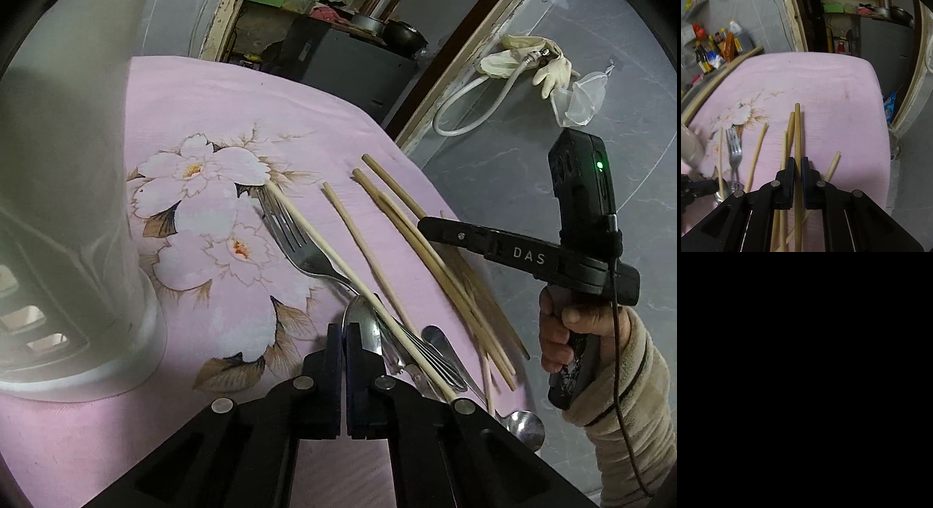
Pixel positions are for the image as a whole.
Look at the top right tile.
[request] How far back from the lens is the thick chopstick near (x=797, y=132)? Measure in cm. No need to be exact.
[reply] About 15 centimeters.
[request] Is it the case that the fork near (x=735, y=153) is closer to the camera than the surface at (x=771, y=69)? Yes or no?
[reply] Yes.
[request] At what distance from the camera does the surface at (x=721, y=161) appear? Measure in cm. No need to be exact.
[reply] About 15 centimeters.
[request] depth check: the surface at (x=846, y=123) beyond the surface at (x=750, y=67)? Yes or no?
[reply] No.
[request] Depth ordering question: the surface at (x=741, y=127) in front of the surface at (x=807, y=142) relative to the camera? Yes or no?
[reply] No.
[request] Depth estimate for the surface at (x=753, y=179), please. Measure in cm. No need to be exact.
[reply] About 13 centimeters.
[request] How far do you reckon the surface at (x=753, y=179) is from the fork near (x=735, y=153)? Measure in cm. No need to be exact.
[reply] About 6 centimeters.
